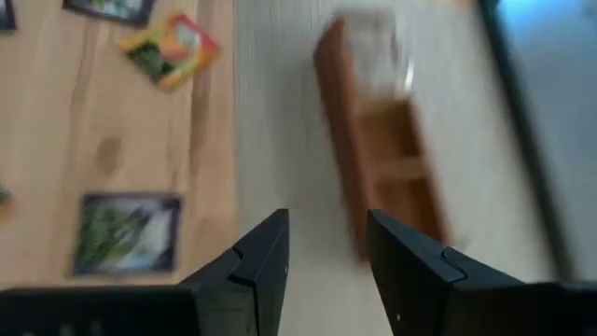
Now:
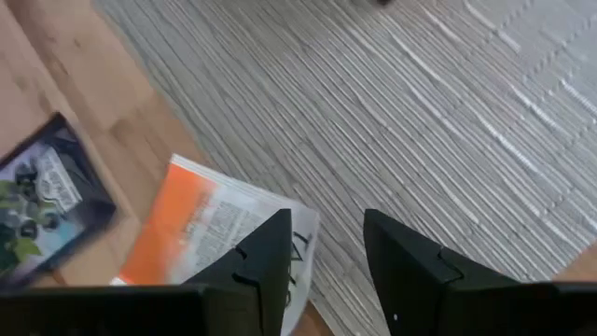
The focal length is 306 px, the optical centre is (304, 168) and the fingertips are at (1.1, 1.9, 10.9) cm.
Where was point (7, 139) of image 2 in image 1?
[139, 184]
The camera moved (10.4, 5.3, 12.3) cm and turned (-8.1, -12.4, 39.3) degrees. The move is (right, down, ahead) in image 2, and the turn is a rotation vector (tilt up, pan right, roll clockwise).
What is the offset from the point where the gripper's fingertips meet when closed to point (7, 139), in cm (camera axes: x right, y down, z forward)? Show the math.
In image 1: (139, 184)
Lens distortion: small
Without the rotation = (139, 184) rotated by (8.1, 12.4, -39.3) degrees = (243, 215)
Disparity in x = 243 - 7 = 236 px
Pixels from centre = 243 - 304 = -61 px
Depth = (focal length * move right - pixels from centre * move ahead) / disparity = (306 * 10.4 - (-61) * 12.3) / 236 = (3182.4 - (-750.3)) / 236 = 3932.7 / 236 = 16.7 cm
Right of the camera ~ -16.4 cm
Down from the camera ~ -1.6 cm
From the fingertips = (right, down, depth) - fingertips = (-16.4, -1.6, 16.7) - (1.1, 1.9, 10.9) = (-17.5, -3.5, 5.8) cm
Between the fingers? no
